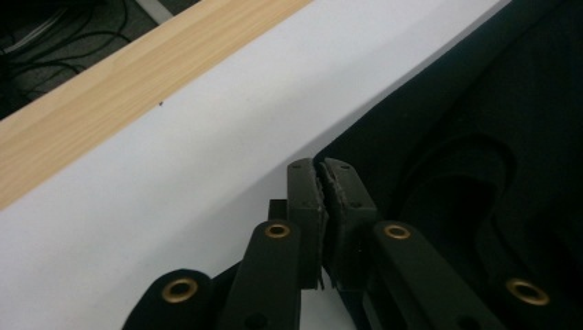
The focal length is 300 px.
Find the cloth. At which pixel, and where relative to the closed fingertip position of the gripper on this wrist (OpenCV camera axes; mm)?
[481,138], offset (103, -23, 62)

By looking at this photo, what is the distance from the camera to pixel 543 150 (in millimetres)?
177

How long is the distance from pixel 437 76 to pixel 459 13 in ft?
0.26

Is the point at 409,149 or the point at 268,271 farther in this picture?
the point at 409,149

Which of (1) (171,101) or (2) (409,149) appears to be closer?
(2) (409,149)

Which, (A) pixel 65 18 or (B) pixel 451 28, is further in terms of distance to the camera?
(A) pixel 65 18

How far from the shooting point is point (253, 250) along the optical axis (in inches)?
2.61

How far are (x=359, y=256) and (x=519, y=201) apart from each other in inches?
5.52

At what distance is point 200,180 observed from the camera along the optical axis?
0.19 metres

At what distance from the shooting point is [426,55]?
0.22 meters

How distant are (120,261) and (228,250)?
2.58 inches

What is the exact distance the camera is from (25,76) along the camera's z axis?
117.7 centimetres

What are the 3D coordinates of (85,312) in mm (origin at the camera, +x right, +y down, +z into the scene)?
(-116, 83, 167)

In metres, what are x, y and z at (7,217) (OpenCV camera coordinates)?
(-0.184, 0.034, 0.192)

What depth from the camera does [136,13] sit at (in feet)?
4.12

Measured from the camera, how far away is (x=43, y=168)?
228 millimetres

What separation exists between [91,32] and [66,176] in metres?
1.36

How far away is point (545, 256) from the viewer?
153 millimetres
